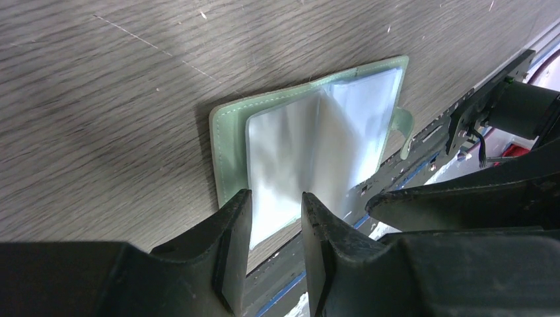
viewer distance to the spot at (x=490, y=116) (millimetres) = 369
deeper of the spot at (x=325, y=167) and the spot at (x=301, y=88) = spot at (x=325, y=167)
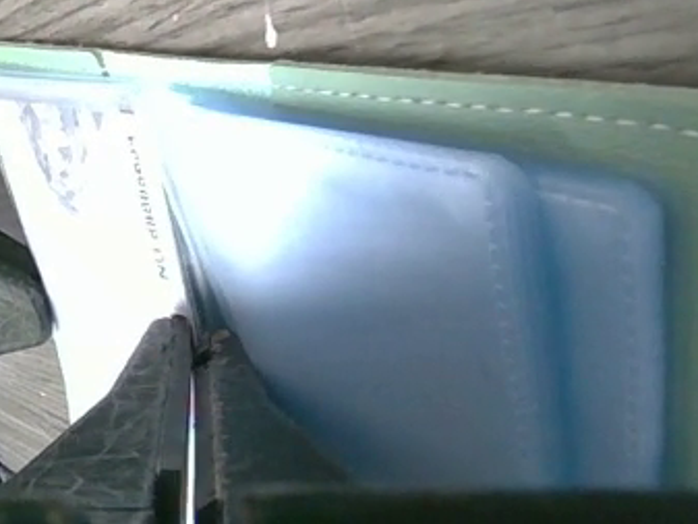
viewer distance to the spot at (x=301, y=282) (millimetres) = 117
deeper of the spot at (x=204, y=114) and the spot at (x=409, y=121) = spot at (x=204, y=114)
